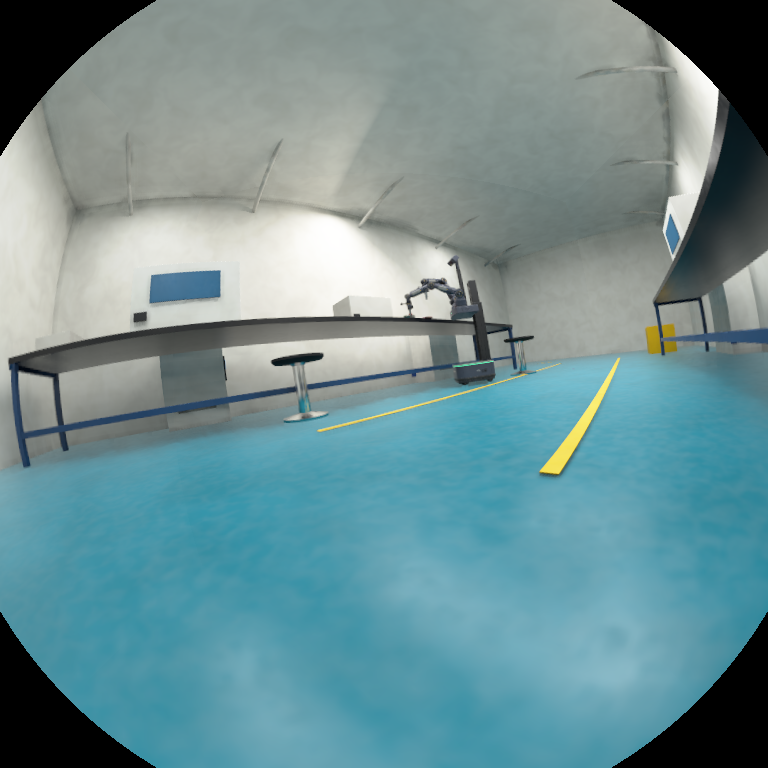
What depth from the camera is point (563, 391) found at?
1480 mm

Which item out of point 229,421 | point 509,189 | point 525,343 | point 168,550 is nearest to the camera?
point 168,550

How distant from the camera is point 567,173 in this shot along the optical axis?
2883 millimetres

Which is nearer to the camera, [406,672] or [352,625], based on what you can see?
[406,672]

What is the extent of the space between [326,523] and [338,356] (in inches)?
147.82

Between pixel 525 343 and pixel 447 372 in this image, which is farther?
pixel 525 343

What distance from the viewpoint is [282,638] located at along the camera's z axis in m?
0.189

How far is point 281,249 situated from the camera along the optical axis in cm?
355.8

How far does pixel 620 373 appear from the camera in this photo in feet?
5.666

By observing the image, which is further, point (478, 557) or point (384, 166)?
point (384, 166)

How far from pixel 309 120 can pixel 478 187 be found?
122.59 inches

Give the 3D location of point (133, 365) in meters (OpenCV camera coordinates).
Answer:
(-3.072, -0.227, 2.278)

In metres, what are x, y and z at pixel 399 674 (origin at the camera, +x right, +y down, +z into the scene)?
(0.014, 0.268, 0.143)

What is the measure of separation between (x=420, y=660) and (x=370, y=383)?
14.143 feet

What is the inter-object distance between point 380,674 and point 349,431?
123.3 cm

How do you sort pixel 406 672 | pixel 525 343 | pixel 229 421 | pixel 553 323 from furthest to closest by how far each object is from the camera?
pixel 525 343 → pixel 553 323 → pixel 229 421 → pixel 406 672

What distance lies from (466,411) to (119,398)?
3741mm

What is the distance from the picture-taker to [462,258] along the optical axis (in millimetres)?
6470

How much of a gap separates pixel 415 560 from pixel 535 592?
178 millimetres

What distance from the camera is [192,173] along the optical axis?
2.155 metres

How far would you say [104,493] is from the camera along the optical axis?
0.535 meters

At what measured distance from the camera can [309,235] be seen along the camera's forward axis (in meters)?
3.847

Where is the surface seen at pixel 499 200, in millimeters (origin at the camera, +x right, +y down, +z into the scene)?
(2268, -3603, 4083)
